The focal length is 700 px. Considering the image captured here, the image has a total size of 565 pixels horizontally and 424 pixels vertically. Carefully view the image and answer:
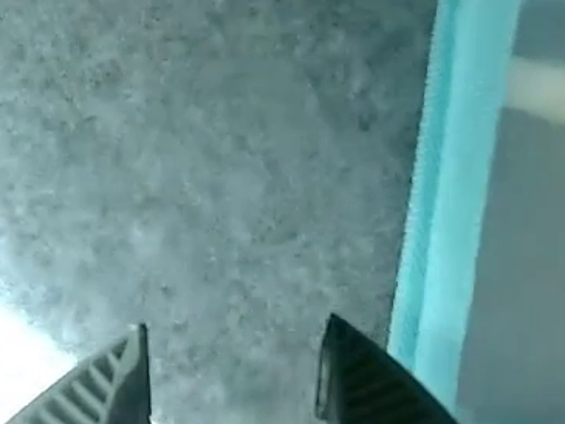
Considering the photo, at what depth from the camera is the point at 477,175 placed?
0.16 metres

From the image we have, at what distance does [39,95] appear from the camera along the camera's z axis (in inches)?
6.52

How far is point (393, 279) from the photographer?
0.577 ft

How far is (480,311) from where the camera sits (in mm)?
178

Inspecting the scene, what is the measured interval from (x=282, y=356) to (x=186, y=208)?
0.04 m

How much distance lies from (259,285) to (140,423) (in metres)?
0.07

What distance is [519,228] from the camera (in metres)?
0.17

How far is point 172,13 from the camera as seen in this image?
16.3 centimetres

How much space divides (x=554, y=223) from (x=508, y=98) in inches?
1.27

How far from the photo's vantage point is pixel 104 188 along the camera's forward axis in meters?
0.17

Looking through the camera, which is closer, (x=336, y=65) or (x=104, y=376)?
(x=104, y=376)

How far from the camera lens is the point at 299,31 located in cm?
16.4

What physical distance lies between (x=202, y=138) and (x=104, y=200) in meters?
0.03

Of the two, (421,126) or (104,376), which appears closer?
(104,376)

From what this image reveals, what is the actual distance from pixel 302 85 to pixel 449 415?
3.49 inches

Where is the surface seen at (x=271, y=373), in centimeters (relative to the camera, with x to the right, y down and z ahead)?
(-0.3, 4.2, 17.9)

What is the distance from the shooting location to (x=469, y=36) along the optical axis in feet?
0.49

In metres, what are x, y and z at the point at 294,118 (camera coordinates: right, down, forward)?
(0.003, -0.022, 0.168)

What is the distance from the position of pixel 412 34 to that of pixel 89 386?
4.20 inches

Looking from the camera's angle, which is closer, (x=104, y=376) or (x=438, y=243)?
(x=104, y=376)

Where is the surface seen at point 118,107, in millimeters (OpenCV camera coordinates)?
(-39, -25, 166)
